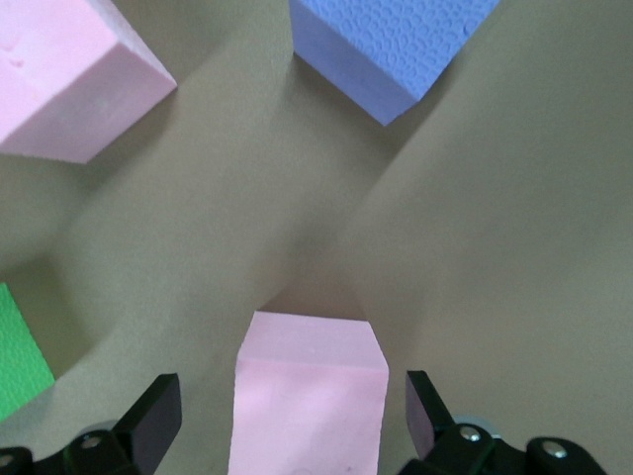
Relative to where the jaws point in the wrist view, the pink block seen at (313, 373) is 1.1 cm up.
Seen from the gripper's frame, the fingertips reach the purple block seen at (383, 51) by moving 3.4 cm to the right, 12.9 cm up and 1.3 cm back.
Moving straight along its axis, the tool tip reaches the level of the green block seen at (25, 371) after 2.6 cm.
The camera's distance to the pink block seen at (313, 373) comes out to 14.4 cm.
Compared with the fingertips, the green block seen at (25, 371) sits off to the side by 13.6 cm to the left.
